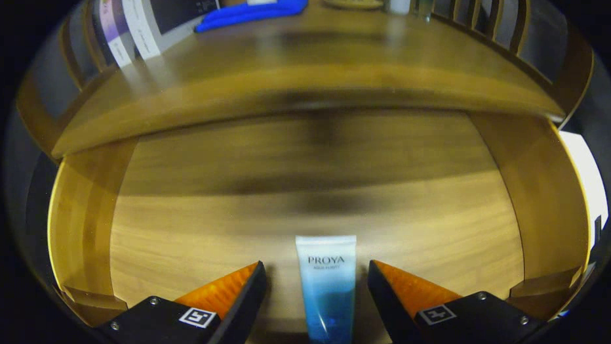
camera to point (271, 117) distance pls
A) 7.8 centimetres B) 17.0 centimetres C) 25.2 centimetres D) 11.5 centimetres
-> C
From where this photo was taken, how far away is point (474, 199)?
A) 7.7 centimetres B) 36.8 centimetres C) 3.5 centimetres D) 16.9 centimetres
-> D
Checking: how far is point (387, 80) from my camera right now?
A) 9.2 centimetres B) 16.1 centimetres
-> A
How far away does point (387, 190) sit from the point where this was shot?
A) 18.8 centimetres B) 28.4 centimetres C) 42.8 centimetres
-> A
